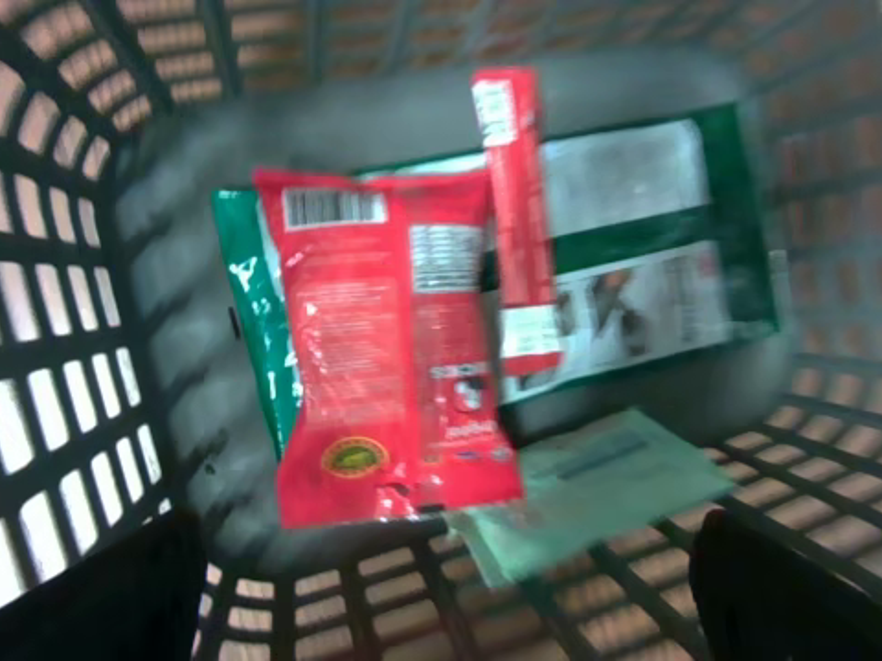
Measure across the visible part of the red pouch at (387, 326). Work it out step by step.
True span: about 15.5 cm
Endpoints: (377, 181), (401, 516)
Apparent span = sqrt((401 - 377)^2 + (516 - 181)^2) = 336 px
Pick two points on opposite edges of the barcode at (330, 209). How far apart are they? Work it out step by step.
True span: about 4.3 cm
Endpoints: (285, 209), (384, 209)
Apparent span = 384 - 285 = 99 px
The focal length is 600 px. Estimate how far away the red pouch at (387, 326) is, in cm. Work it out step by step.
Distance from the camera = focal length * true span / apparent span = 600 * 15.5 / 336 = 27.7 cm
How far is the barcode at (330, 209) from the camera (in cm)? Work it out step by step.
Distance from the camera = focal length * true span / apparent span = 600 * 4.3 / 99 = 26.1 cm
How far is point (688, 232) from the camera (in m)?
0.33
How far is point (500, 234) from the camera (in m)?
0.30
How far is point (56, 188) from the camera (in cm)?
22.2
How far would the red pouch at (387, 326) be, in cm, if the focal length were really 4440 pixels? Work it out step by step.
Distance from the camera = focal length * true span / apparent span = 4440 * 15.5 / 336 = 204.8 cm
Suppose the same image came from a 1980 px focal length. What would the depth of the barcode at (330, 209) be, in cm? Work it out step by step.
Distance from the camera = focal length * true span / apparent span = 1980 * 4.3 / 99 = 86.0 cm
